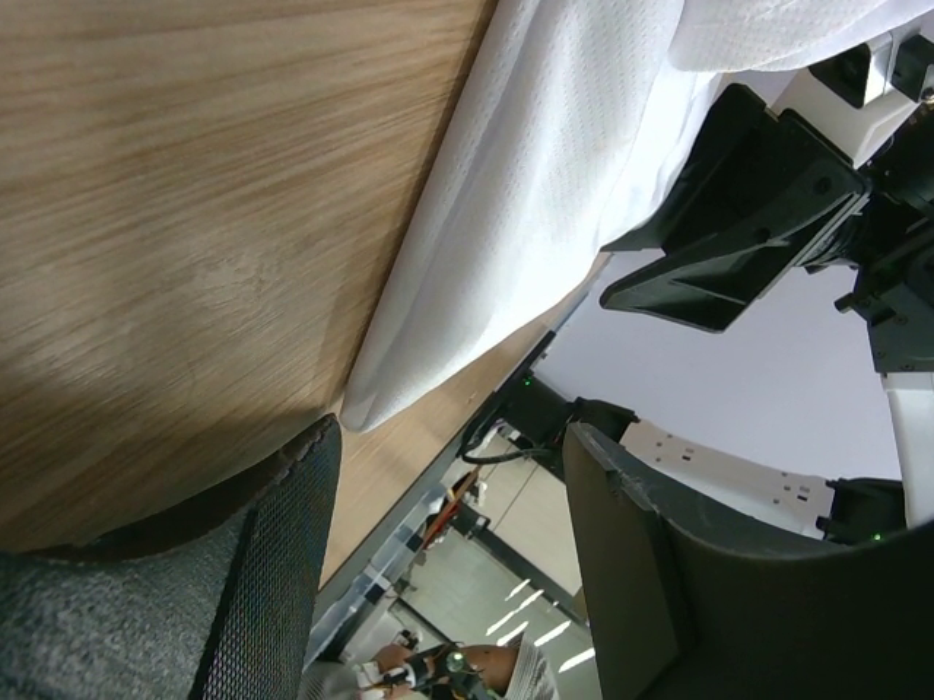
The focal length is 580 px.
[INFO] range to the white cloth located at (588, 95) from gripper tips: 8.4 centimeters
